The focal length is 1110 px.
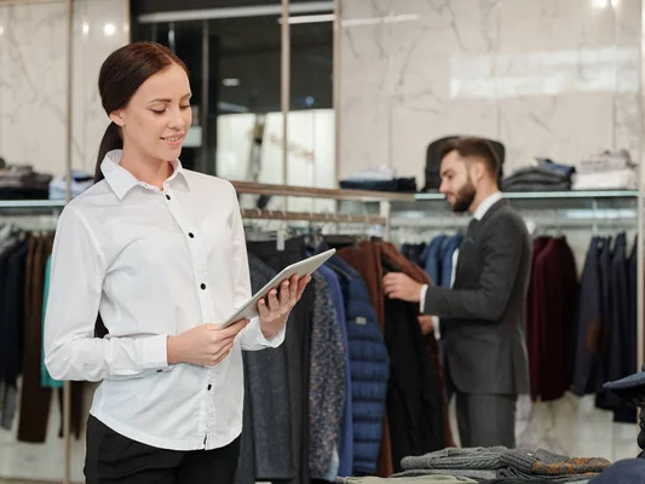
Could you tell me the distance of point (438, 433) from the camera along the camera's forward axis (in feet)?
14.9

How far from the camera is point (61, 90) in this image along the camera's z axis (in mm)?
5626

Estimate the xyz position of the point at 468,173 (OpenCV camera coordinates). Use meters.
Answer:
(0.61, -0.29, 4.64)

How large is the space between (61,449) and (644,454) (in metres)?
4.28

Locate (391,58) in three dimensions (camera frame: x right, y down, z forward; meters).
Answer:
(0.43, -1.14, 6.94)

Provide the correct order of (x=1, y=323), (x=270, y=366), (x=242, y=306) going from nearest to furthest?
1. (x=242, y=306)
2. (x=270, y=366)
3. (x=1, y=323)

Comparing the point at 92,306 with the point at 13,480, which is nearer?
the point at 92,306

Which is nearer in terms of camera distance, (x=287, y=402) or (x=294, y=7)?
(x=287, y=402)

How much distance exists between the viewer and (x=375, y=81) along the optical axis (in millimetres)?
6982

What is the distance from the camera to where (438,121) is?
681 cm

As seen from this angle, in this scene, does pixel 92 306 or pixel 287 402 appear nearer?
pixel 92 306

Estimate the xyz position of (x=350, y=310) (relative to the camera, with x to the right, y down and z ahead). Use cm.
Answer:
(10, 26, 416)

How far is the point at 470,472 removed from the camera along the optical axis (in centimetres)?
214

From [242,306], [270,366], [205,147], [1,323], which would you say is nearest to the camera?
[242,306]

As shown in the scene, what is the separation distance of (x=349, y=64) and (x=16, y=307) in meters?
2.68

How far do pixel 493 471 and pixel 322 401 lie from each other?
1.90 metres

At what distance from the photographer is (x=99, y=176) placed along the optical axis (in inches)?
104

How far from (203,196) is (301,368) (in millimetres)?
1414

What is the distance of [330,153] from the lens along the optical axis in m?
6.95

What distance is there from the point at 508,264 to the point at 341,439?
964mm

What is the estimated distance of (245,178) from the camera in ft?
22.2

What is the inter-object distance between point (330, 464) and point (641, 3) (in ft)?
11.9

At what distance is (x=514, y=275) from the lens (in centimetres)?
440
